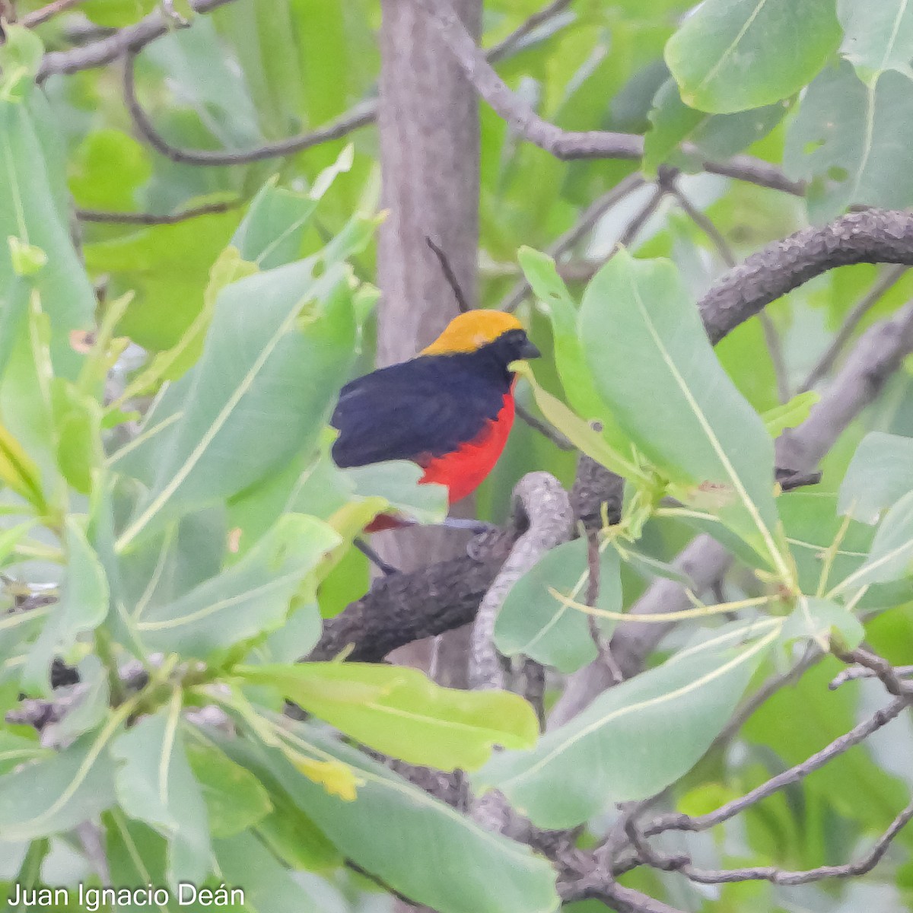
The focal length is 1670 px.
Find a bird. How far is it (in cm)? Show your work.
Location: (437, 406)
Edge pixels: (338, 466), (525, 335)
Size in the image = √((525 − 338)² + (466 − 335)²) = 228 px
Physical size ≈ 10.0 cm
Depth = focal length × physical size / size in the image = 1670 × 10.0 / 228 = 73.2 cm
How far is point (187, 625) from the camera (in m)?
0.390
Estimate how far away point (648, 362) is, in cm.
41.0
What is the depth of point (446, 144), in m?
0.698
